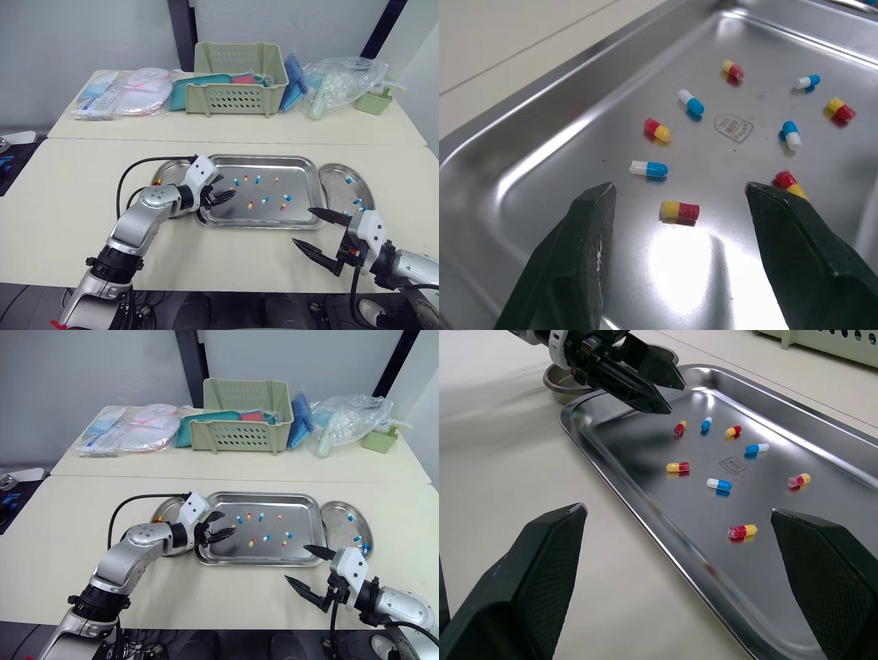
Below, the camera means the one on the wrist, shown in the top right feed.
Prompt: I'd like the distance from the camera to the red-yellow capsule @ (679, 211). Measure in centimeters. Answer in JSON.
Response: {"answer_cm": 12.7}

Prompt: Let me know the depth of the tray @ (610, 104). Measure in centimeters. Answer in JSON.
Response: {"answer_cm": 17.3}

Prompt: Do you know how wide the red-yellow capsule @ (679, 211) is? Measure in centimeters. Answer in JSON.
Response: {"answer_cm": 1.1}

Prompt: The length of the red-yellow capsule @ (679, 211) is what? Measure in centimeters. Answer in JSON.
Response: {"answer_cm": 1.9}

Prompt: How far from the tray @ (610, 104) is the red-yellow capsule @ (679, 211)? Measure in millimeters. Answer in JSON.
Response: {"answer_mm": 87}

